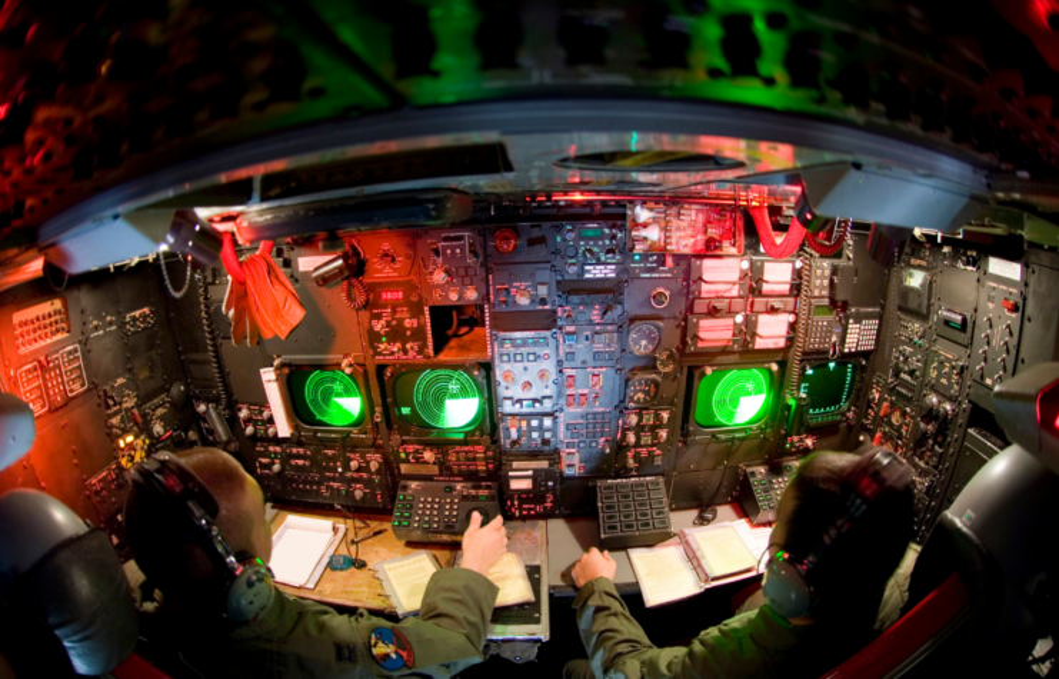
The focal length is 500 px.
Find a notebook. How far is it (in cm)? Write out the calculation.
Pixel: (698, 561)
Opposite edges: (636, 579), (771, 533)
Apparent span = sqrt((771 - 636)^2 + (579 - 533)^2) = 143 px
True span: about 29.5 cm
Distance from the camera = focal length * true span / apparent span = 500 * 29.5 / 143 = 103.1 cm
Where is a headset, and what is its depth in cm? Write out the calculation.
Pixel: (852, 508)
Opposite edges: (772, 608), (895, 455)
Apparent span = sqrt((895 - 772)^2 + (608 - 455)^2) = 196 px
True span: about 22.4 cm
Distance from the camera = focal length * true span / apparent span = 500 * 22.4 / 196 = 57.1 cm
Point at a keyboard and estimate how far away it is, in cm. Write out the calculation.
Pixel: (440, 509)
Opposite edges: (393, 518), (496, 498)
Apparent span = sqrt((496 - 393)^2 + (518 - 498)^2) = 105 px
True span: about 23.4 cm
Distance from the camera = focal length * true span / apparent span = 500 * 23.4 / 105 = 111.4 cm
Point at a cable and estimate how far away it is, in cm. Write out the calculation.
Pixel: (801, 325)
Opposite edges: (792, 398), (809, 252)
Apparent span = sqrt((809 - 792)^2 + (398 - 252)^2) = 147 px
True span: about 32.1 cm
Distance from the camera = focal length * true span / apparent span = 500 * 32.1 / 147 = 109.2 cm
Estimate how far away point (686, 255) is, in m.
1.032
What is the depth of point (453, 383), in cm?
112.5
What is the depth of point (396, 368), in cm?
109.7
